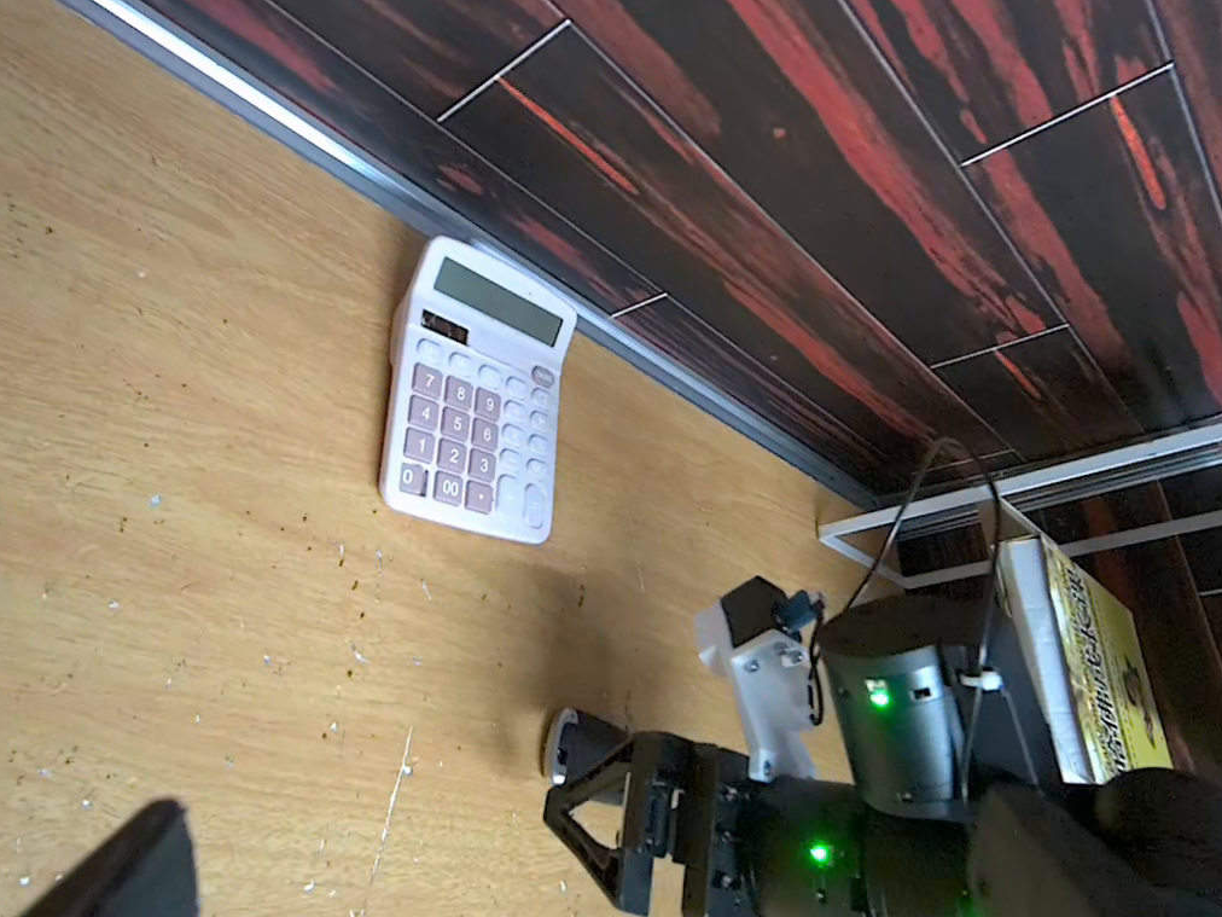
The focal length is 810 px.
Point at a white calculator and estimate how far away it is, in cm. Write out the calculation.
Pixel: (479, 323)
Opposite edges: (460, 527), (494, 258)
Span in the image = √((494 - 460)² + (527 - 258)²) = 271 px
Real span ≈ 15.1 cm
Depth = focal length × real span / span in the image = 810 × 15.1 / 271 = 45.1 cm
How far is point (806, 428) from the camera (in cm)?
82.0
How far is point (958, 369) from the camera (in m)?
0.716
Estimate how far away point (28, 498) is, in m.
0.307
